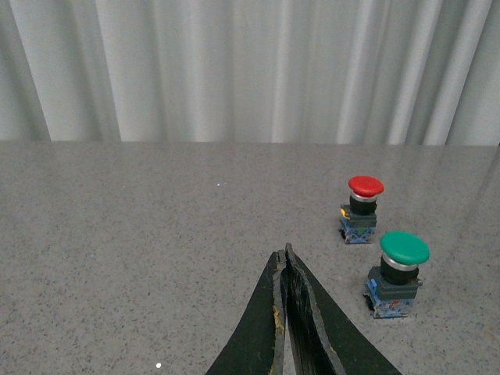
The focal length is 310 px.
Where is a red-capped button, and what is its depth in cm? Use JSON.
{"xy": [365, 187], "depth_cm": 34.4}
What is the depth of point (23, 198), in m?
0.468
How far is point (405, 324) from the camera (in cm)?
27.7
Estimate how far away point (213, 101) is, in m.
0.637
